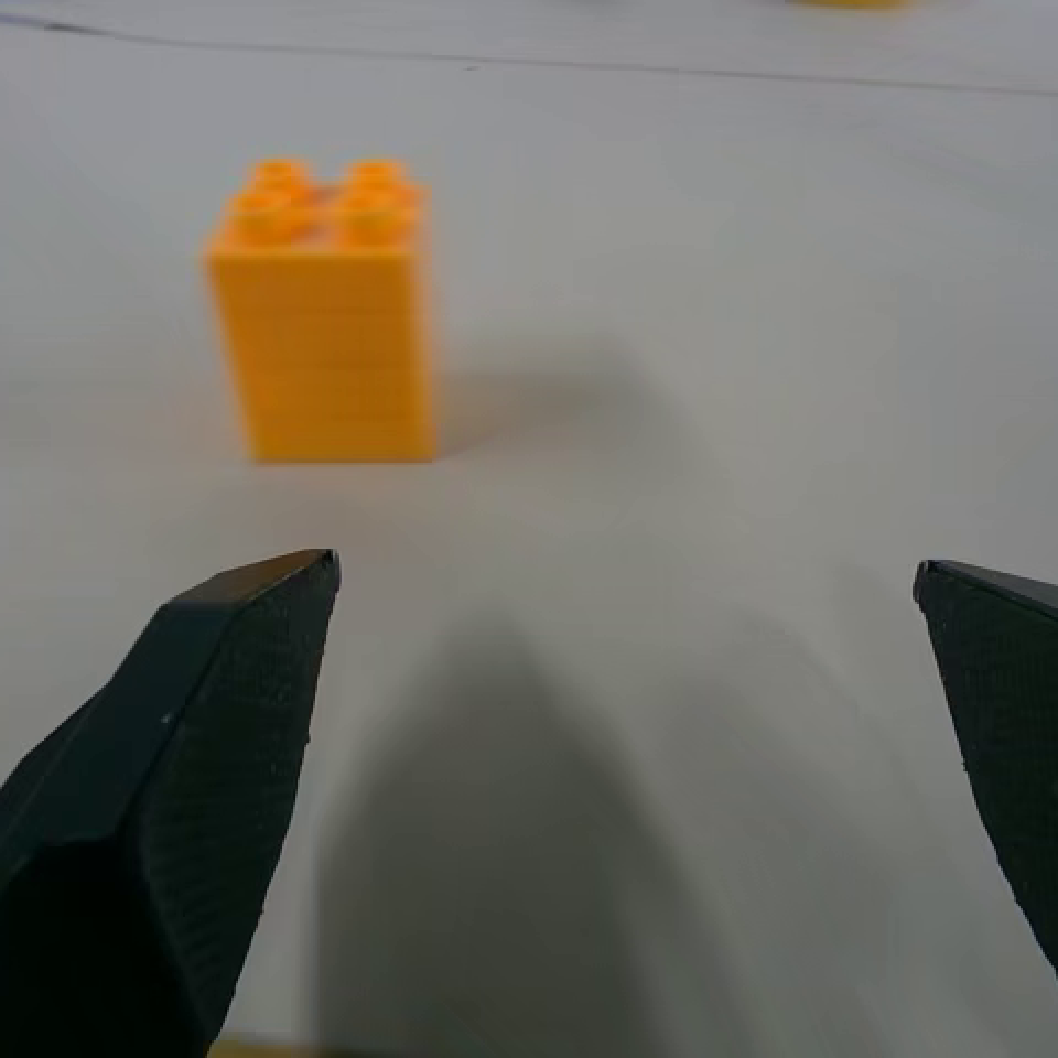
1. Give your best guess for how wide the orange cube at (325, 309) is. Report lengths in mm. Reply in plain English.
To fit around the orange cube at (325, 309), the fingers should spread 32 mm.
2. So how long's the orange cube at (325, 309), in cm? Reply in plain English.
Taking its longest dimension, the orange cube at (325, 309) measures about 4.8 cm.
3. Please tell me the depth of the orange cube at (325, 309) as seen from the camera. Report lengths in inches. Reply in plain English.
The range from the camera to the orange cube at (325, 309) is 5.3 in.
